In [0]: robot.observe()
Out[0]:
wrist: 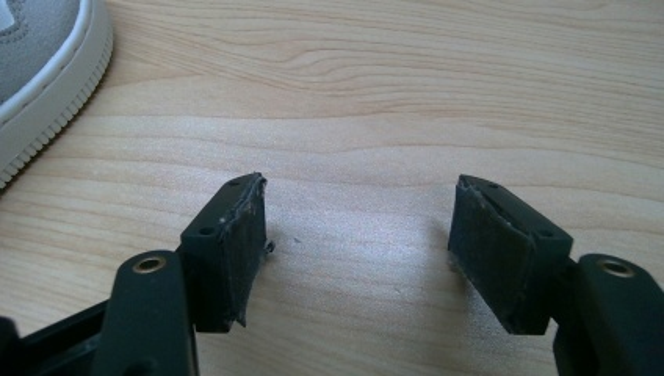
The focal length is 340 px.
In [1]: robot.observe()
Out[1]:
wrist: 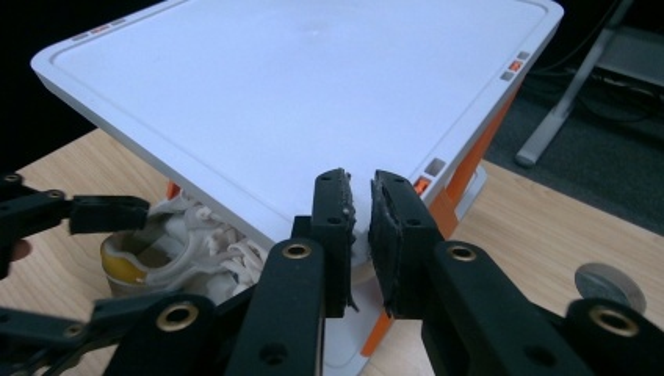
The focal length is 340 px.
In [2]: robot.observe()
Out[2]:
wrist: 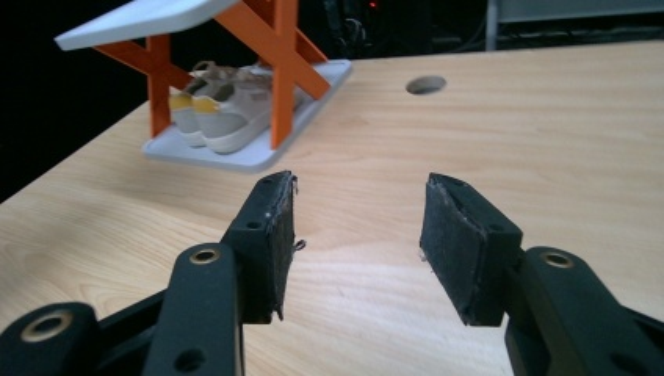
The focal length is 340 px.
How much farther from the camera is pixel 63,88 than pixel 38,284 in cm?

46.7cm

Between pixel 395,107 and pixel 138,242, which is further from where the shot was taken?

pixel 395,107

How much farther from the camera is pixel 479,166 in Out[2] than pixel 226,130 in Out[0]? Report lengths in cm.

17.1cm

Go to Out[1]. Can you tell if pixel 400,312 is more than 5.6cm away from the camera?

yes

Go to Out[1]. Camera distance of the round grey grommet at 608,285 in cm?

27.8cm

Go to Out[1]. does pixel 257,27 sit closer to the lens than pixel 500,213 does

yes

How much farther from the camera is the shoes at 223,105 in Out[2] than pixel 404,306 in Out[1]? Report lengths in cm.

30.3cm

